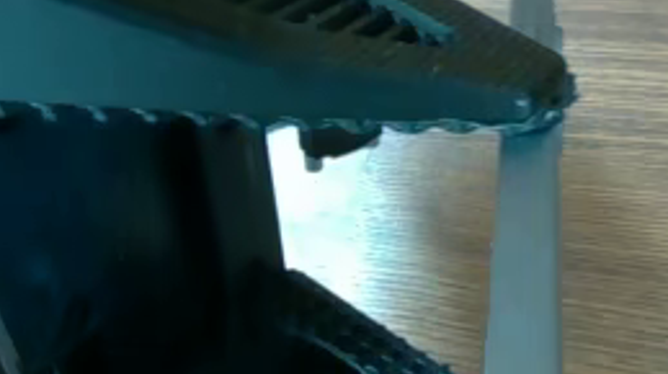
(1) Could you estimate how far point (470,58) is from the camera? No need to be exact.
Solution: 4 in
(2) closer one? point (403,163) / point (55,290)
Solution: Point (55,290)
(3) Relative to point (537,334), how far back does point (24,50) sit? No need to be exact.
Solution: 1 in
(4) What is the true 3D distance from point (470,58) to point (403,163)? No need to be exact.
Solution: 10 in
(5) How far away from the viewer does point (261,339) sit? No need to be exact.
Solution: 7 in
(6) Estimate the real-world distance between point (537,334) and point (261,339). No need to be exact.
Solution: 4 in
(7) If I'm looking through this camera, how far away is point (199,303)? No need to be exact.
Solution: 7 in
(8) Between point (24,50) and point (55,290), how far is it? No need to be exact.
Solution: 2 in
